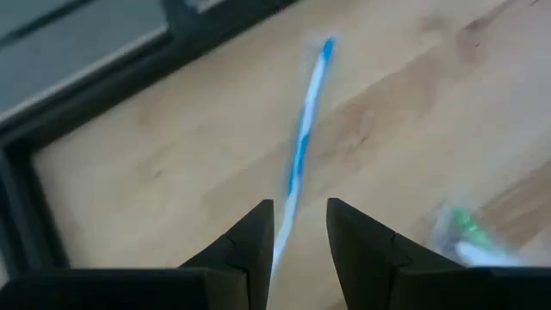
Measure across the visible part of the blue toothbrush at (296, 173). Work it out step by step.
Real size ≈ 17.2 cm
Endpoints: (272, 277), (327, 40)
Size in pixels = √((327 − 272)² + (277 − 40)²) = 243 px
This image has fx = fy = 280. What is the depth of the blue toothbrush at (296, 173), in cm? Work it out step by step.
Distance = focal length × real size ÷ size in pixels = 280 × 17.2 ÷ 243 = 19.8 cm
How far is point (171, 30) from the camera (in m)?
0.195
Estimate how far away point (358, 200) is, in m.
0.174
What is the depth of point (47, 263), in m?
0.166
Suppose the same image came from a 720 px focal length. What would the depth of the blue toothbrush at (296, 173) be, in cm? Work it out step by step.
Distance = focal length × real size ÷ size in pixels = 720 × 17.2 ÷ 243 = 51.0 cm
